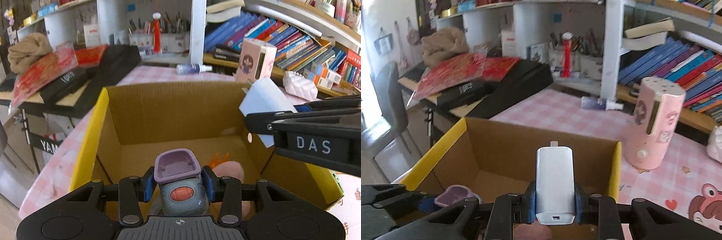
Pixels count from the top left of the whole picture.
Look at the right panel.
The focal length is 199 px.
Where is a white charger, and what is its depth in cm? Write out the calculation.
Pixel: (555, 183)
Edges: (535, 183), (574, 183)
Span in pixels = 574 - 535 = 39 px
Actual span ≈ 2.4 cm
Depth = focal length × actual span / span in pixels = 199 × 2.4 / 39 = 12.2 cm
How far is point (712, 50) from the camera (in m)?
0.35
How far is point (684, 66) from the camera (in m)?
0.43
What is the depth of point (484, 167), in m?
0.35
